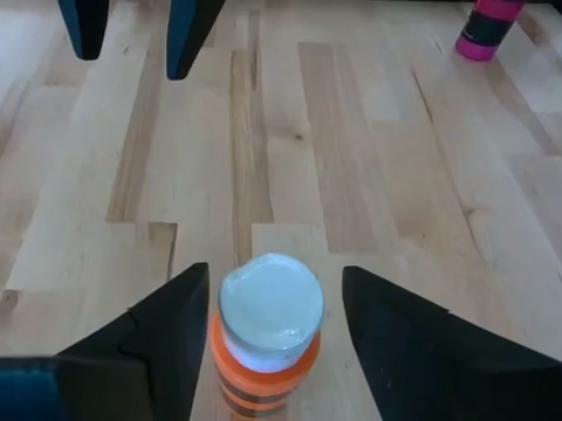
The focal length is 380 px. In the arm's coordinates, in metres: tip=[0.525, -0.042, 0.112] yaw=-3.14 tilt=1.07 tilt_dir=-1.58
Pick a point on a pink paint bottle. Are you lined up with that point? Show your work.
Pink paint bottle: at (498, 25)
Where the gripper would land if it went straight down: (277, 280)
Error right in the picture: about 0.200 m
Error up in the picture: about 0.264 m
Picture right, in the arm's axes = (cos(yaw), sin(yaw)) = (cos(-3.14), sin(-3.14)) = (-1.000, -0.002)
Picture up, in the arm's axes = (-sin(yaw), cos(yaw)) = (0.002, -1.000)
Move = error right * picture right + error up * picture up = 0.200 * (-1.000, -0.002) + 0.264 * (0.002, -1.000) = (-0.199, -0.264) m
New position = tip + move = (0.525, -0.042) + (-0.199, -0.264) = (0.326, -0.306) m
Length of the move = sqrt((-0.199)^2 + (-0.264)^2) = 0.331 m
Lined up (within 0.02 m)? 0.331 >= 0.02, so no
